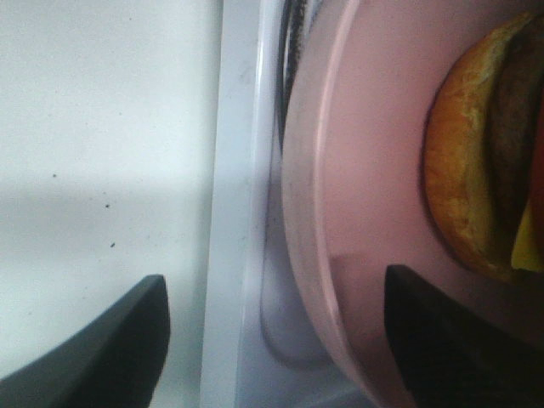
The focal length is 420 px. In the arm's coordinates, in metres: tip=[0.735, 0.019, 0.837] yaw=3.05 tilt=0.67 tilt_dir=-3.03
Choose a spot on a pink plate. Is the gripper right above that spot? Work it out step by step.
Pink plate: at (374, 127)
Where the gripper would land: (173, 238)
Error right in the image ≈ 0.062 m
Error up in the image ≈ 0.044 m
Image right, in the arm's axes = (cos(yaw), sin(yaw)) = (cos(3.05), sin(3.05)) = (-0.996, 0.091)
Image up, in the arm's axes = (-sin(yaw), cos(yaw)) = (-0.091, -0.996)
Move = error right × image right + error up × image up = 0.062 × (-0.996, 0.091) + 0.044 × (-0.091, -0.996) = (-0.066, -0.038) m
New position = tip + move = (0.735, 0.019) + (-0.066, -0.038) = (0.669, -0.019) m
Distance to move = √((-0.066)² + (-0.038)²) = 0.076 m
Lined up (within 0.02 m)? 0.076 ≥ 0.02, so no
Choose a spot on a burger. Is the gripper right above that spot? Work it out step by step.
Burger: at (463, 153)
Where the gripper would land: (173, 238)
Error right in the image ≈ 0.089 m
Error up in the image ≈ 0.034 m
Image right, in the arm's axes = (cos(yaw), sin(yaw)) = (cos(3.05), sin(3.05)) = (-0.996, 0.091)
Image up, in the arm's axes = (-sin(yaw), cos(yaw)) = (-0.091, -0.996)
Move = error right × image right + error up × image up = 0.089 × (-0.996, 0.091) + 0.034 × (-0.091, -0.996) = (-0.092, -0.026) m
New position = tip + move = (0.735, 0.019) + (-0.092, -0.026) = (0.643, -0.007) m
Distance to move = √((-0.092)² + (-0.026)²) = 0.096 m
Lined up (within 0.02 m)? 0.096 ≥ 0.02, so no
